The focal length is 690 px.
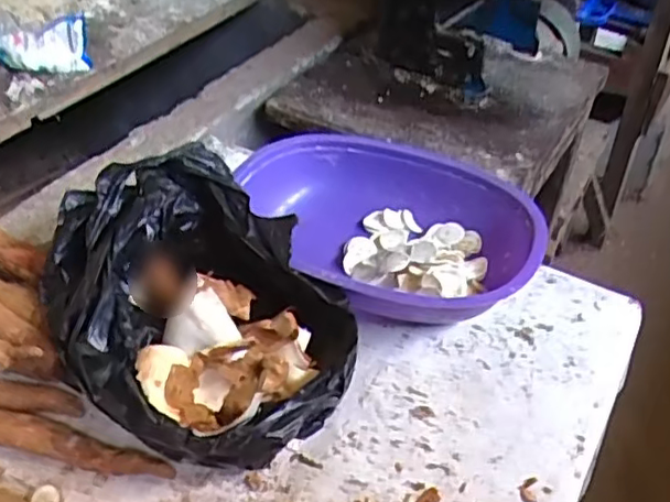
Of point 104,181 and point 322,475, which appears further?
point 104,181

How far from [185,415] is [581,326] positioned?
36.7 cm

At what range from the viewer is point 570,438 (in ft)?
1.80

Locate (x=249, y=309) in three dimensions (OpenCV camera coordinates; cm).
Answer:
(-7.7, 5.3, 61.9)

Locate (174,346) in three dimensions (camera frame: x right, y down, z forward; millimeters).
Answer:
(-128, 76, 555)

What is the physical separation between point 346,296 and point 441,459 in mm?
151

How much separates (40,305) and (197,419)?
181 millimetres

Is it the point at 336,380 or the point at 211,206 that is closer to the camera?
the point at 336,380

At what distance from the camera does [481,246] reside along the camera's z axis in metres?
0.69

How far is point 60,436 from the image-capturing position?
20.59 inches

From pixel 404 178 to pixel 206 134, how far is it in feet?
0.94

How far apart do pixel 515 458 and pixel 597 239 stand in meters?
1.15

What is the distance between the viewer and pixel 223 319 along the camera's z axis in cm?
56.4

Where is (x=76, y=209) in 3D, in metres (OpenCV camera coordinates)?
(-0.228, -0.036, 0.612)

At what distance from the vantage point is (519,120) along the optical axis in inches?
33.91

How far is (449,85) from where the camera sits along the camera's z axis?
905mm

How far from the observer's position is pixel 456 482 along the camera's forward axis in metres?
0.52

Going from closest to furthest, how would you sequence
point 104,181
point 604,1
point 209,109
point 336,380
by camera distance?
point 336,380 → point 104,181 → point 209,109 → point 604,1

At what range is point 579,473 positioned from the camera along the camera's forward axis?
0.53 meters

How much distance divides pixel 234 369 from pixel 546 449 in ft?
0.84

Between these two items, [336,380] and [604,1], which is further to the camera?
[604,1]

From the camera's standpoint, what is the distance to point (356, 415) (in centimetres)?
56.1

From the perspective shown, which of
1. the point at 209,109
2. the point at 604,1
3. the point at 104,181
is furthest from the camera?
the point at 604,1
